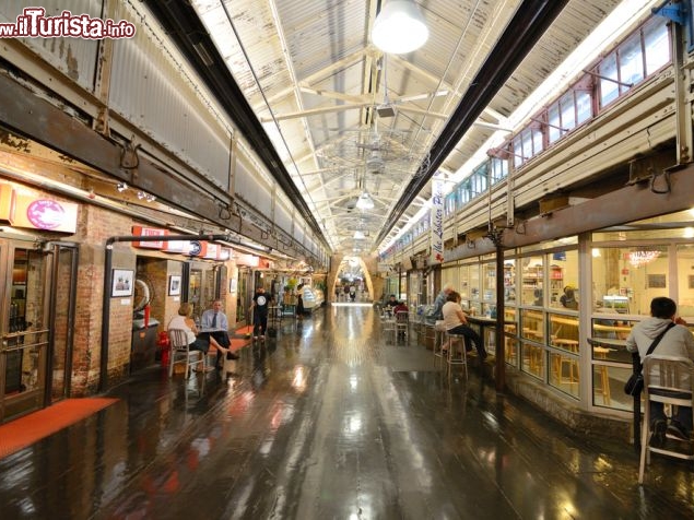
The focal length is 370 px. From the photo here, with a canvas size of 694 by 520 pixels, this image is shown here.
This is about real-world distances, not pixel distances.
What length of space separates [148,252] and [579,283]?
6657 millimetres

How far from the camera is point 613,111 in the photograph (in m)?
3.45

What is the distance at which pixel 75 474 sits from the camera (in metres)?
3.10

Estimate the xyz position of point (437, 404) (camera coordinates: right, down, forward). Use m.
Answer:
(1.21, 1.92, 4.86)

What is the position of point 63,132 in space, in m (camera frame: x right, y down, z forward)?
(-1.62, -0.73, 2.21)

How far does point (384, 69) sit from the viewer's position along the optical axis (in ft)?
19.3

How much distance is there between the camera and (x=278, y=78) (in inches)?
272

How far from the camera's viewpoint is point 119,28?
9.84 ft

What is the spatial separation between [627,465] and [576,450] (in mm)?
415

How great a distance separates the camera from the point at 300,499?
2.71m

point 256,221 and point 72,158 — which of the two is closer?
point 72,158

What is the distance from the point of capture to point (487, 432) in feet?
13.0

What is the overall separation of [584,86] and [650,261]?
2117mm

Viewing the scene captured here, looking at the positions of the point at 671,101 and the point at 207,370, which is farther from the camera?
the point at 207,370

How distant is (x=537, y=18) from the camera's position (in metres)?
2.85

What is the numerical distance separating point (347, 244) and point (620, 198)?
26.5m

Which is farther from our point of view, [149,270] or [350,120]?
[350,120]

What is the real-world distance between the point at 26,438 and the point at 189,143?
3400 millimetres

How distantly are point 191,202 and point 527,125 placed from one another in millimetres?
4661

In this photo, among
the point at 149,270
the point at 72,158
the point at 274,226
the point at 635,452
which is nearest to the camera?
the point at 72,158

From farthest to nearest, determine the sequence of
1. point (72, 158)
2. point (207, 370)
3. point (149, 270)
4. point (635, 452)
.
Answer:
point (149, 270) → point (207, 370) → point (635, 452) → point (72, 158)

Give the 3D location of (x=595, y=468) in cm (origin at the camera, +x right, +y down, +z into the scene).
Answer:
(217, 182, 313)

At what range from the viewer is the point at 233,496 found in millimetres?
2758
